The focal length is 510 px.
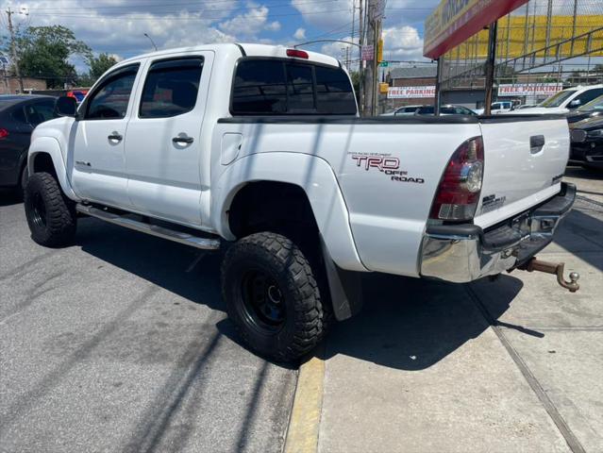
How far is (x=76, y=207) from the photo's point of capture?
566 cm

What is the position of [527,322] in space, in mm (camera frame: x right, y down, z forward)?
(1703, 720, 3848)

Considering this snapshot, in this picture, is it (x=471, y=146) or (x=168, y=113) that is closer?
(x=471, y=146)

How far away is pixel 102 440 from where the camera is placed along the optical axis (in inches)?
109

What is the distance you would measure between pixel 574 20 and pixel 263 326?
41.4 ft

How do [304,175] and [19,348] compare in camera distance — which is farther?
[19,348]

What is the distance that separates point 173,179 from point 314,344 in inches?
69.0

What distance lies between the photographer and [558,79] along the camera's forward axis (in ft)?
72.3

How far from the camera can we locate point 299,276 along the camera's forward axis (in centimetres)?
319

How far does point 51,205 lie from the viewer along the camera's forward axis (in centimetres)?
577

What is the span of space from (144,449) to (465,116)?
240 centimetres

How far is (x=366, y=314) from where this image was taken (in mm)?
4191

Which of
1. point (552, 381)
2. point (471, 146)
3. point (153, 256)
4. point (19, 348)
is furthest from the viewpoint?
point (153, 256)

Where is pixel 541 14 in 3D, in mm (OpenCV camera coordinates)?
(6917, -6114, 14766)

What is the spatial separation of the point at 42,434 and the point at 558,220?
3484 mm

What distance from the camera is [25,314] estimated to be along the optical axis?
174 inches

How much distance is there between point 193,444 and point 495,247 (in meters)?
1.95

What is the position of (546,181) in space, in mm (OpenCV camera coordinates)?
(1721, -314, 3588)

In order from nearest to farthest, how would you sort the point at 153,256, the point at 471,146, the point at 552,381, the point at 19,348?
the point at 471,146 → the point at 552,381 → the point at 19,348 → the point at 153,256

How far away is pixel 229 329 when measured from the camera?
4.07m

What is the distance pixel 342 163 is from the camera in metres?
2.88

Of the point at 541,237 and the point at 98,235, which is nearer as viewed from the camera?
the point at 541,237

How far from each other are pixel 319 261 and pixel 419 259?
0.81 metres
